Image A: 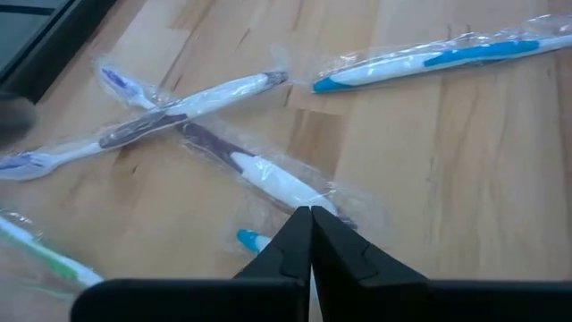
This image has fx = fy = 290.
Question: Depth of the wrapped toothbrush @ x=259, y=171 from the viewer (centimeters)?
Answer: 15.0 centimetres

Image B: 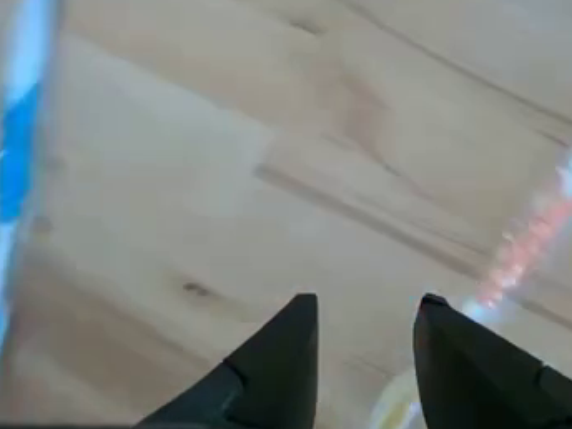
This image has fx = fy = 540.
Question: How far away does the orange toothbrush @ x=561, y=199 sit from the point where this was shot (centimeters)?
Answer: 19.8 centimetres

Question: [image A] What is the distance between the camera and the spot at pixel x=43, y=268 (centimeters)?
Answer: 14.9 centimetres

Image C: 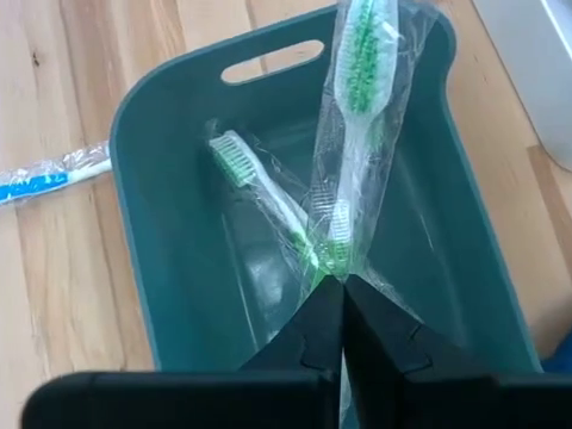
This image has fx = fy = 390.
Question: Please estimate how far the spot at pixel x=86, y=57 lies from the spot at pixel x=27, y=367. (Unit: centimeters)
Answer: 19.9 centimetres

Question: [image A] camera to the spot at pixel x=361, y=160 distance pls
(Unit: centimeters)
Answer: 14.7 centimetres

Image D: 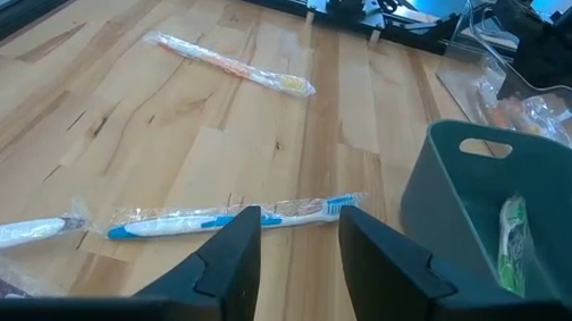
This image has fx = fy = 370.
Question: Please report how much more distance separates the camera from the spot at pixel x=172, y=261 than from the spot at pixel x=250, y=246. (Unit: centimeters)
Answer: 15.9 centimetres

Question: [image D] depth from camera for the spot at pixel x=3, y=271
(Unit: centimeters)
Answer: 20.6 centimetres

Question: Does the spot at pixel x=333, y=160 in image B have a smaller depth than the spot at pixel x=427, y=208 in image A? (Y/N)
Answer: N

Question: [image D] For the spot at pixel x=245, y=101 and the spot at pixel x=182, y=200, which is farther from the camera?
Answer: The spot at pixel x=245, y=101

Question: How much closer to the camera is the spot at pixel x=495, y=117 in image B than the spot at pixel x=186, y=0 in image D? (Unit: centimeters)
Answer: 32.1 centimetres

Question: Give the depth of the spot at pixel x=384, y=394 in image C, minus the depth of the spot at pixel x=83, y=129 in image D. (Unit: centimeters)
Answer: -23.5 centimetres

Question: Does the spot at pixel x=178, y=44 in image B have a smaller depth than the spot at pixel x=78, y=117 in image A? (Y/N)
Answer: N

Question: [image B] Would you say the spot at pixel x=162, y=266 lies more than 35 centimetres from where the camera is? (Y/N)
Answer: N

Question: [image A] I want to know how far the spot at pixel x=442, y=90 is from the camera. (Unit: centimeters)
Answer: 15.6 centimetres

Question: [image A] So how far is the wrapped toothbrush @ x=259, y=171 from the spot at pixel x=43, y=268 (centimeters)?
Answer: 12.3 centimetres

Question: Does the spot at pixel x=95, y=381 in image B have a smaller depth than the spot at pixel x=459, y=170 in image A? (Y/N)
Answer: N

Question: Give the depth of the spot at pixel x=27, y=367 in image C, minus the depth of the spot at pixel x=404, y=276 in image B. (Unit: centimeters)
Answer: 3.4 centimetres

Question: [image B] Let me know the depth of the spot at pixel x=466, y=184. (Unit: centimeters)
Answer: 20.6 centimetres

